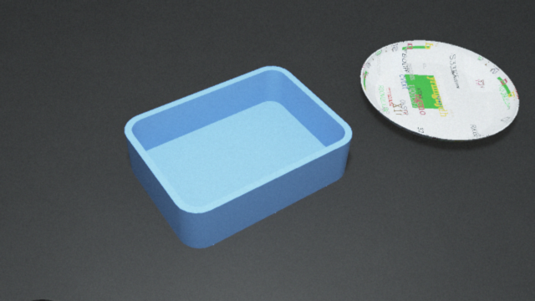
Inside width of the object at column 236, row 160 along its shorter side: 11.6 centimetres
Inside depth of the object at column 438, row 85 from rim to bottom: 1.7 centimetres
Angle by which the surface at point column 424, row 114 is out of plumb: 90°
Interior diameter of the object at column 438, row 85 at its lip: 16.0 centimetres
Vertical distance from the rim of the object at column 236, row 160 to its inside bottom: 4.0 centimetres
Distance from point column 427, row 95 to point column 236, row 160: 22.6 centimetres
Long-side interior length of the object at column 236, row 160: 16.1 centimetres
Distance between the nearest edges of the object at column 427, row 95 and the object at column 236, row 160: 5.9 centimetres
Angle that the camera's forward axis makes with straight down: 45°
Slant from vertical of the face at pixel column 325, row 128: 0°
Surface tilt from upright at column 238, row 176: 90°
